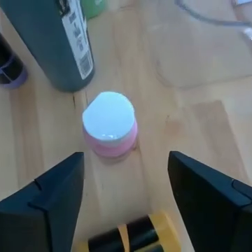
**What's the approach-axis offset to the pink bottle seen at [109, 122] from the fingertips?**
1.2 centimeters

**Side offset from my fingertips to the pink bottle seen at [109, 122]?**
Left: 1.1 centimeters

